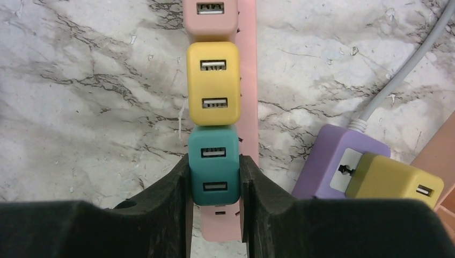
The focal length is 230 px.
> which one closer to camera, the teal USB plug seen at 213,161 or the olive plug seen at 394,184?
The teal USB plug
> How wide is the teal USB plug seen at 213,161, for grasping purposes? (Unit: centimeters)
Approx. 2.5 centimeters
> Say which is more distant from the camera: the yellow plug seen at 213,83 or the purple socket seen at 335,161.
The purple socket
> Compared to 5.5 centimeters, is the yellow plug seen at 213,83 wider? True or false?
False
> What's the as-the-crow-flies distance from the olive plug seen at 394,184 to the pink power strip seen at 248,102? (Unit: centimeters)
Approx. 10.7 centimeters
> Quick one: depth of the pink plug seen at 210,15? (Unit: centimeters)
Approx. 10.7 centimeters
